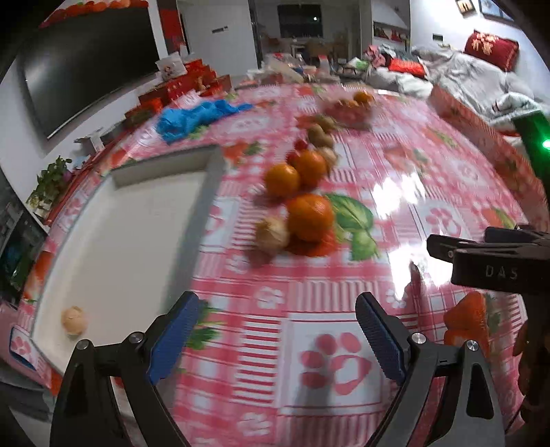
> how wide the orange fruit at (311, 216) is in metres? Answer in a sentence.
It measures about 0.038 meters.
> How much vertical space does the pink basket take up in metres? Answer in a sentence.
It stands 0.044 meters high.
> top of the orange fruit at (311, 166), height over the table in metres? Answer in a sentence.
Its top is 0.034 meters up.
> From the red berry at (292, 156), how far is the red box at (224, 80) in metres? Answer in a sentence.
The distance is about 2.854 meters.
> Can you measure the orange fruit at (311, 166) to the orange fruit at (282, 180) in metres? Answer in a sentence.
That's roughly 0.034 meters.
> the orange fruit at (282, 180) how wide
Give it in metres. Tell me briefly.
The orange fruit at (282, 180): about 0.035 meters.
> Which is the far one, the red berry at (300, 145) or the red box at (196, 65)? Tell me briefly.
The red box, I'd say.
